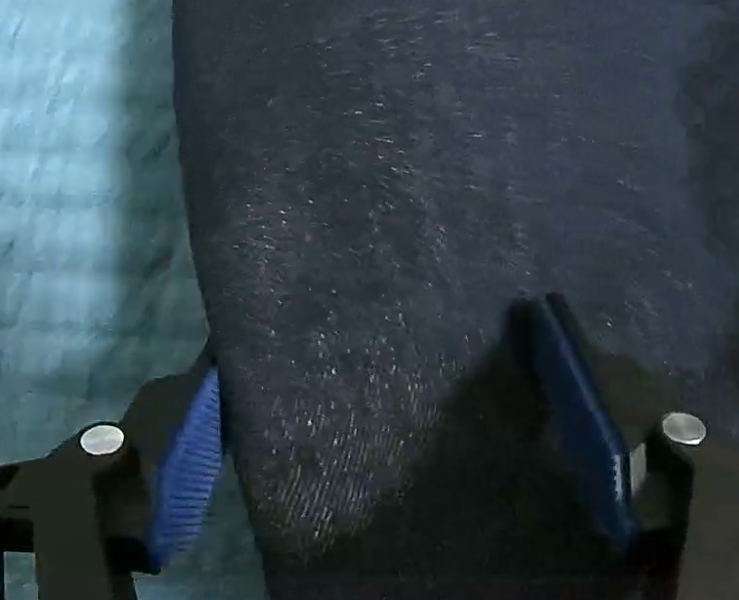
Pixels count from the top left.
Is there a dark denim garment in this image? yes
